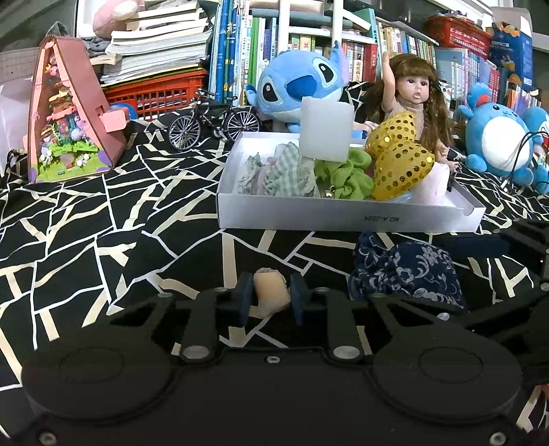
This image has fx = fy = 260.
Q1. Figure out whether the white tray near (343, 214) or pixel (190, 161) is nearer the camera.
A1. the white tray near (343, 214)

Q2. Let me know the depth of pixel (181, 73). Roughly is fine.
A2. approx. 39 centimetres

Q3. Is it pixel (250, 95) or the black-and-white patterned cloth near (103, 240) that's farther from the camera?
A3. pixel (250, 95)

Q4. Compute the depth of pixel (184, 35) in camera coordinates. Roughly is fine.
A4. approx. 35 centimetres

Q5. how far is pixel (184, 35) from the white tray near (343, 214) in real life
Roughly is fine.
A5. approx. 41 centimetres

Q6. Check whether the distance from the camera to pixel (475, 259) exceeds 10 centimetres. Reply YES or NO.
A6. YES

